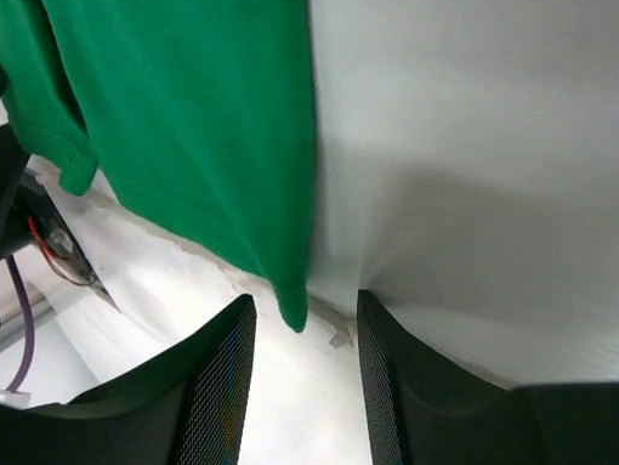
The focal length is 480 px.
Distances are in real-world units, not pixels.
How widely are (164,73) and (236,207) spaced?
1.70 inches

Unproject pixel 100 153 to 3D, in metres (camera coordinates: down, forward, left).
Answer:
(-0.033, 0.204, 0.089)

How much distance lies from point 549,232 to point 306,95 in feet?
0.20

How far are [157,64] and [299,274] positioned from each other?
0.244ft

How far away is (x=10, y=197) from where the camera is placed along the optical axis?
26.7 cm

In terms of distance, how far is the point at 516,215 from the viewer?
0.09 m

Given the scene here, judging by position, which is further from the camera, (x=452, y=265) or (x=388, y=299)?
(x=388, y=299)

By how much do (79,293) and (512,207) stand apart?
0.47 metres

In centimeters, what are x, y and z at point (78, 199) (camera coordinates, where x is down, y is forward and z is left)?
(-2.0, 29.3, 14.0)

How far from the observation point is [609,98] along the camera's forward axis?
0.234 ft

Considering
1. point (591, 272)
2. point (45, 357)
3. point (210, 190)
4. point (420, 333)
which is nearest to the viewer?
point (591, 272)

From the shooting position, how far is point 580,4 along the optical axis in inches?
2.65

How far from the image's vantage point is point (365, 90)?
10.3 centimetres

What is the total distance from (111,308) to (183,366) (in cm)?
35.4

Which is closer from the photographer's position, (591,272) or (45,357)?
(591,272)

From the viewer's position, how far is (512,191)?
91mm

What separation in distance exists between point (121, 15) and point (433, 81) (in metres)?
0.09

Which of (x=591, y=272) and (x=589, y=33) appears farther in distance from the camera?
(x=591, y=272)

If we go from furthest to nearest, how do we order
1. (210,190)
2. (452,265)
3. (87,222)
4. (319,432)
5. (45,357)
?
(45,357)
(87,222)
(319,432)
(210,190)
(452,265)

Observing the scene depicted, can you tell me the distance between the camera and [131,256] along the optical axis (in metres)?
0.28

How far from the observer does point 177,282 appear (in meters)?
0.25

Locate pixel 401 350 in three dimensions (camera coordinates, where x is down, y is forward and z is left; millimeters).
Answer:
(24, 95, -18)

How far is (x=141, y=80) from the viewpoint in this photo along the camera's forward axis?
5.92 inches
